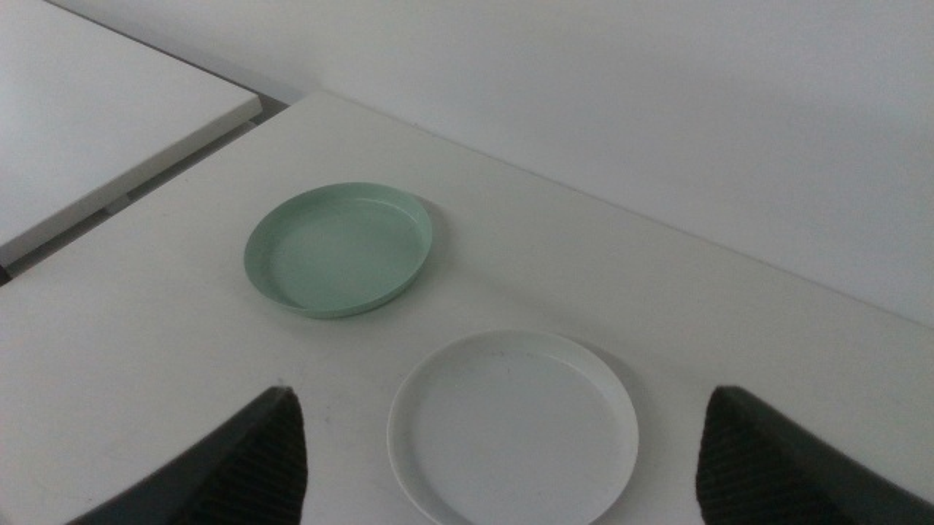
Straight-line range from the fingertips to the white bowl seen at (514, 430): 413 millimeters.
